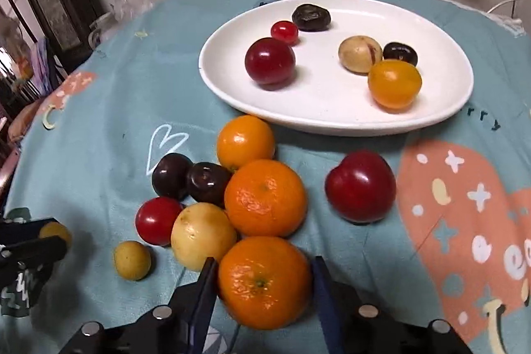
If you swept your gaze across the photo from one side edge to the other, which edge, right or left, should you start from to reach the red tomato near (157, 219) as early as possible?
left
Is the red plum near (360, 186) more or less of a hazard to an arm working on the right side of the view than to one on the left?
more
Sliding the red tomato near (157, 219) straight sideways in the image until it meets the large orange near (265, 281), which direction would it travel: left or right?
right
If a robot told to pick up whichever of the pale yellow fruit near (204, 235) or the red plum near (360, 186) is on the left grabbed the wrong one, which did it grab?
the red plum
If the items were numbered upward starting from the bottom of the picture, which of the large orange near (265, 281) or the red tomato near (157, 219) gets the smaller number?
the large orange
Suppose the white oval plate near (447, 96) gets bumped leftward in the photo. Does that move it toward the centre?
yes
